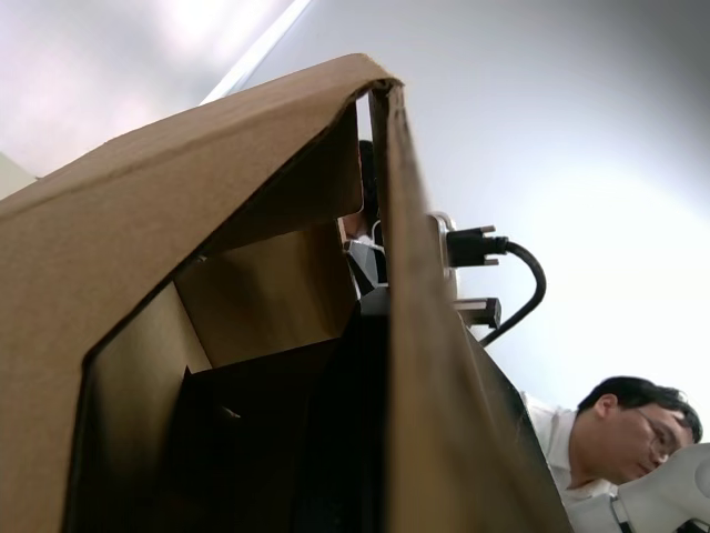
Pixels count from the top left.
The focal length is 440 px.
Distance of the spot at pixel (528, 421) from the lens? It's 72mm away.
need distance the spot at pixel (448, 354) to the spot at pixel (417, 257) roughly 16mm
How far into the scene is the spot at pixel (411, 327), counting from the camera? About 63mm.
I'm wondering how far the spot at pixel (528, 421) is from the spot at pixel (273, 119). Around 62mm.
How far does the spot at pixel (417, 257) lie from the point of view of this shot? It's about 67mm away.
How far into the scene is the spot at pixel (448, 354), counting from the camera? 58mm or so.
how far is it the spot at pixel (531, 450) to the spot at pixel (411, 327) I'd say 27mm.
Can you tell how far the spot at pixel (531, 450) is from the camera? Maybe 66mm.
